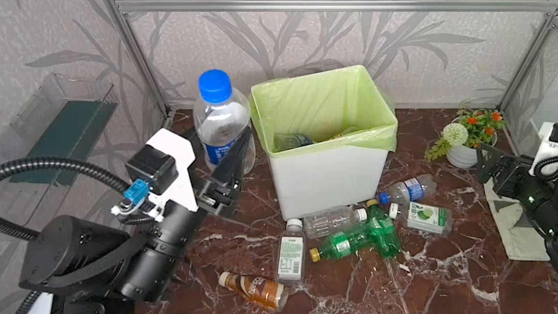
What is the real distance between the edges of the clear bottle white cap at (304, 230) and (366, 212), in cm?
16.9
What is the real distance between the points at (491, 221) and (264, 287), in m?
0.623
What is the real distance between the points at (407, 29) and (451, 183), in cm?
47.6
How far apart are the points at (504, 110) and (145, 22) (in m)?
1.210
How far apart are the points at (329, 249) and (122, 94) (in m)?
0.745
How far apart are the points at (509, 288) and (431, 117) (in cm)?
57.4
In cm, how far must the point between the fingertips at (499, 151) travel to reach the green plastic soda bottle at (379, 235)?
36.1
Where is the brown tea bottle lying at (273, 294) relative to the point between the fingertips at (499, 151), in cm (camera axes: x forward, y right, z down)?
10.6, -44.3, 32.0
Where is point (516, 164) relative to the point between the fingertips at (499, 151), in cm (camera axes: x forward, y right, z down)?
-10.5, -2.5, 1.7
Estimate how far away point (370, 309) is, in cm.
82.5
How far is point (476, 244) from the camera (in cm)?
92.7
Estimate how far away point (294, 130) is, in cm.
100.0
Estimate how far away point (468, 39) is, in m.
1.087
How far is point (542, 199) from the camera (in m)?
0.553
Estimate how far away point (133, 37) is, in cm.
103.7
